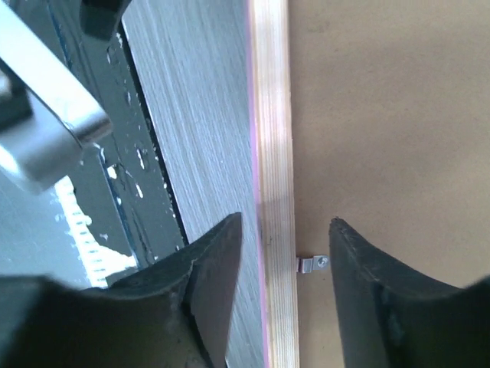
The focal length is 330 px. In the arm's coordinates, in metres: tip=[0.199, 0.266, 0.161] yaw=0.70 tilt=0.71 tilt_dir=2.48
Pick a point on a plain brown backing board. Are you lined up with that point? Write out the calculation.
Plain brown backing board: pixel (452, 92)
Where the gripper would land, going straight down: (314, 175)
Gap right in the image: about 0.103 m
Gap up in the image: about 0.068 m
Image right, in the arm's axes = (cos(yaw), sin(yaw)) = (cos(0.70), sin(0.70)) = (0.765, 0.644)
Image up, in the arm's axes = (-sin(yaw), cos(yaw)) = (-0.644, 0.765)
Move = gap right * image right + gap up * image up = 0.103 * (0.765, 0.644) + 0.068 * (-0.644, 0.765) = (0.035, 0.118) m
Goal = tip + move = (0.199, 0.266) + (0.035, 0.118) = (0.234, 0.384) m
Distance to move = sqrt(0.035^2 + 0.118^2) = 0.123 m
Lined up (within 0.02 m)? 0.123 >= 0.02, so no
